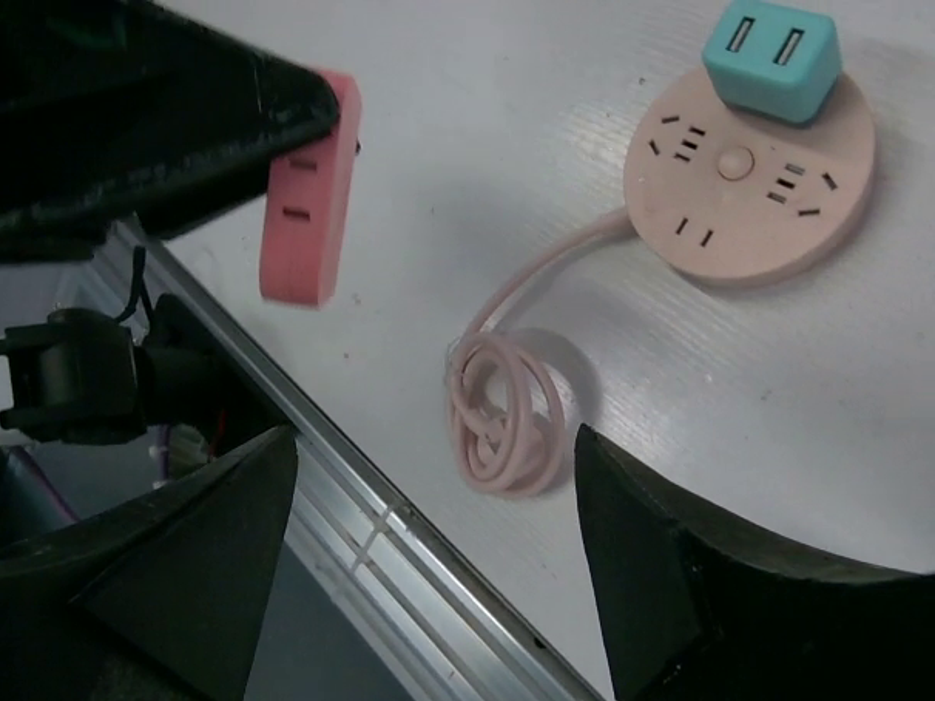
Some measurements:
Query: does the plug seen at <772, 57> fall within 10 inches of gripper tips
Result: Yes
Query: Give the straight-line distance between the round pink socket seen at <741, 196> and the tool tip. In inches, please. A rough figure will do.
Result: 8
